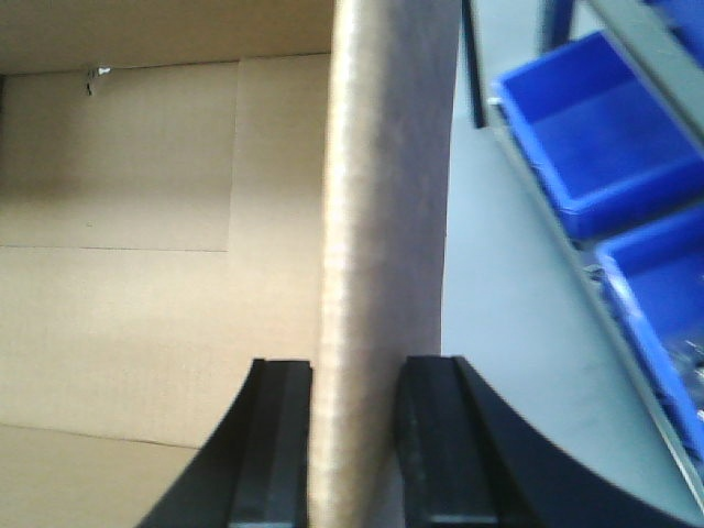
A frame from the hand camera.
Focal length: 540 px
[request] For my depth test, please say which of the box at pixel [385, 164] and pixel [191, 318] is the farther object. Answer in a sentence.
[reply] Between pixel [191, 318] and the box at pixel [385, 164], the one that lies farther from the camera is pixel [191, 318].
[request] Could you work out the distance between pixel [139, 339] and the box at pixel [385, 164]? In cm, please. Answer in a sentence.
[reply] Pixel [139, 339] and the box at pixel [385, 164] are 28.8 cm apart.
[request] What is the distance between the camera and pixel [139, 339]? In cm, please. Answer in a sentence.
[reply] In this image, the depth of pixel [139, 339] is roughly 34.3 cm.
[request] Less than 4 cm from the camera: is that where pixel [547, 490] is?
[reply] no
